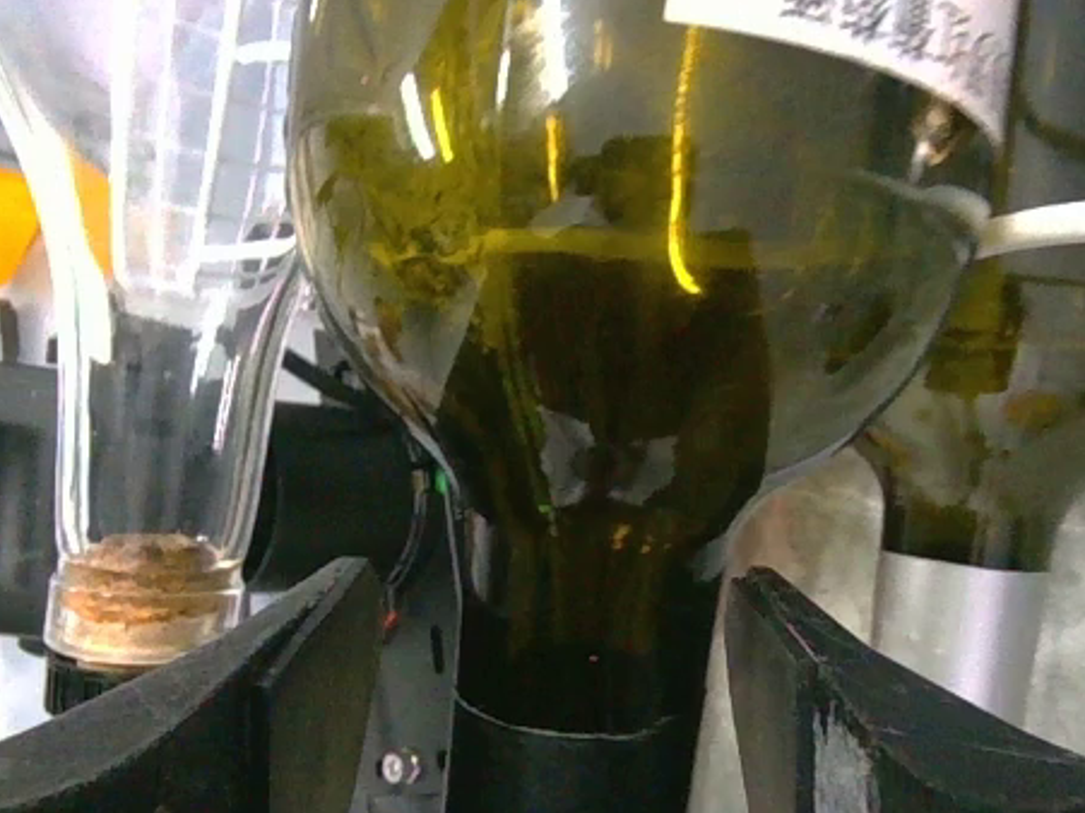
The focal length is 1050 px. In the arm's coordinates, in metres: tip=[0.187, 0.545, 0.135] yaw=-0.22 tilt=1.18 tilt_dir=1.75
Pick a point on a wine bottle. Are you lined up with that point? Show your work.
Wine bottle: pixel (614, 337)
Spot straight below the gripper: (935, 593)
Offset right in the picture ≈ 0.046 m (measured parallel to the ground, though from here the point appears left of the landing spot)
Offset up in the picture ≈ 0.020 m
Picture right, in the arm's axes = (cos(yaw), sin(yaw)) = (cos(-0.22), sin(-0.22)) = (0.976, -0.218)
Picture up, in the arm's axes = (-sin(yaw), cos(yaw)) = (0.218, 0.976)
Move = offset right · picture right + offset up · picture up = 0.046 · (0.976, -0.218) + 0.020 · (0.218, 0.976) = (0.049, 0.009) m
New position = tip + move = (0.187, 0.545) + (0.049, 0.009) = (0.236, 0.554) m
Distance to move = √(0.049² + 0.009²) = 0.050 m
Lined up (within 0.02 m)? 0.050 ≥ 0.02, so no
